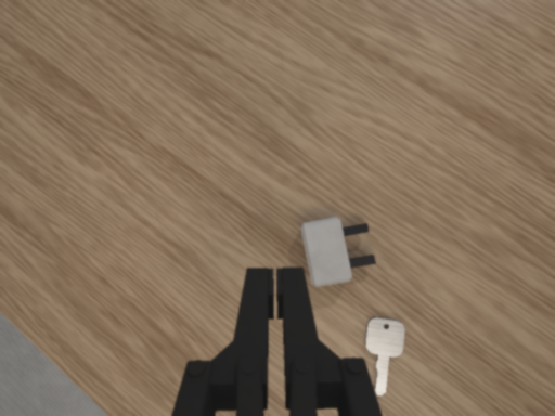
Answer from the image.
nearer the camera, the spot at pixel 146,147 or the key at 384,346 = key at 384,346
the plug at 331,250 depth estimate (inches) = 8.0
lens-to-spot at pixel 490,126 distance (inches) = 8.2
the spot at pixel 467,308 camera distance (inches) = 8.1
